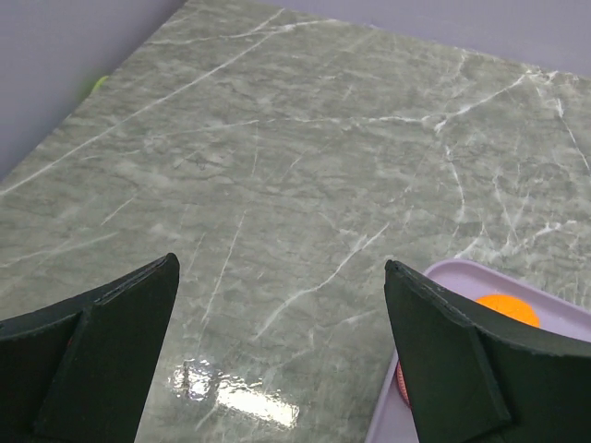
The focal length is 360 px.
Straight-line range from the fingertips to the tray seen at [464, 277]: 16 centimeters.
